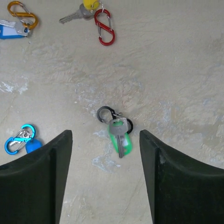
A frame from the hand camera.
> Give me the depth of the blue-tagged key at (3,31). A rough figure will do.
10 in
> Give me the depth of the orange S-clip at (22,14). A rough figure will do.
10 in
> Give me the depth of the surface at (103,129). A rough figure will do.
10 in
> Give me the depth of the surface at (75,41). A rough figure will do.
10 in
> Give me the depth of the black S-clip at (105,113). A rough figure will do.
10 in
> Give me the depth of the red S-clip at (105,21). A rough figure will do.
10 in
